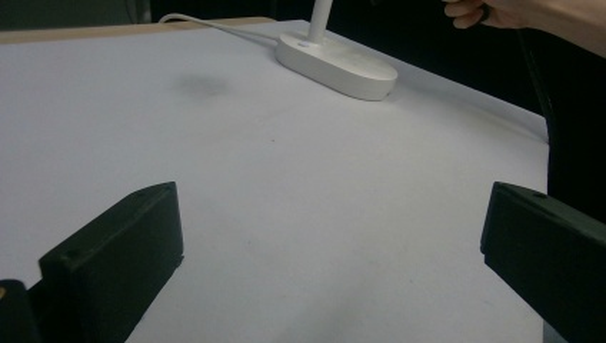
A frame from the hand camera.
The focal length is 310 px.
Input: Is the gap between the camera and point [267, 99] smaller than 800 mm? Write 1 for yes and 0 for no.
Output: 1
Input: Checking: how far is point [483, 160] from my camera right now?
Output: About 33.4 cm.
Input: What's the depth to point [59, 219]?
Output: About 16.9 cm.
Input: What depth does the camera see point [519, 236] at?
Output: About 7.7 cm.
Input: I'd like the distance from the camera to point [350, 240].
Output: About 20.3 cm.
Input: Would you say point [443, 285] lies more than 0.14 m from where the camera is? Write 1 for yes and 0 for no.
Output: 1
